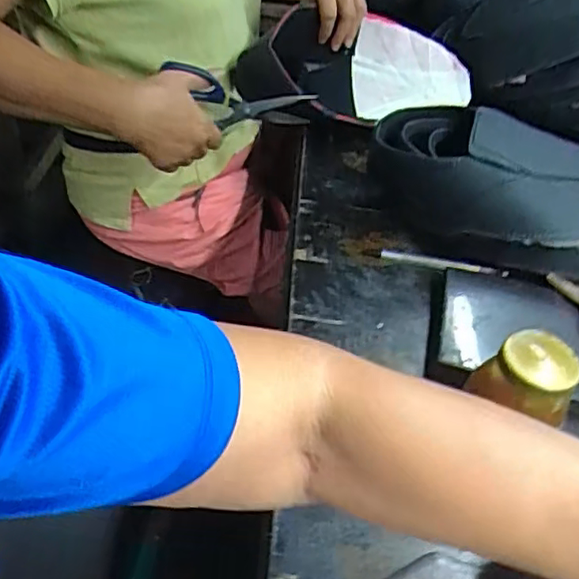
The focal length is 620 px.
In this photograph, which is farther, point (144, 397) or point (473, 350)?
point (473, 350)

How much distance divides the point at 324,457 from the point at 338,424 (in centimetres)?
2.2

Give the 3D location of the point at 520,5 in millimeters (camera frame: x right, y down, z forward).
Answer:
(274, -338, 771)

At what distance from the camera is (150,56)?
781mm

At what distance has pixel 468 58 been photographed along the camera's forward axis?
2.745 feet

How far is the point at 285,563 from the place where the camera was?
0.403 meters

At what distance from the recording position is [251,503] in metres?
0.300

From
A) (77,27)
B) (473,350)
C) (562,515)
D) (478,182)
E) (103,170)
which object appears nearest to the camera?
(562,515)

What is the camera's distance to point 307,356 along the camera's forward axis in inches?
11.41

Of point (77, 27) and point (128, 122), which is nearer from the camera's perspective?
point (128, 122)

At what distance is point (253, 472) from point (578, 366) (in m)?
0.265

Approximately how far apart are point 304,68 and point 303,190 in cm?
20.9

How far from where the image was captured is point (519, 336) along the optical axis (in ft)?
1.465

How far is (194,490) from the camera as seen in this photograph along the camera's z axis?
27.8 cm

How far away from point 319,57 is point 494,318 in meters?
0.434

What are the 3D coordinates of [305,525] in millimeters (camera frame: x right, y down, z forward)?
(11, 163, 422)

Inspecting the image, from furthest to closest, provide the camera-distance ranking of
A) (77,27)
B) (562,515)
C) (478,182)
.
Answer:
(77,27) > (478,182) > (562,515)

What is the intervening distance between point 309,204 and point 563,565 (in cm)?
49.0

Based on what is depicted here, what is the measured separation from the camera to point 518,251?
59.5 cm

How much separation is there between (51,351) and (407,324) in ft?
1.370

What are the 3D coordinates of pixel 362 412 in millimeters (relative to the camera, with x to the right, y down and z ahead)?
(31, 54, 269)

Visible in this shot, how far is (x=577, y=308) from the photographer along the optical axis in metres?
0.577
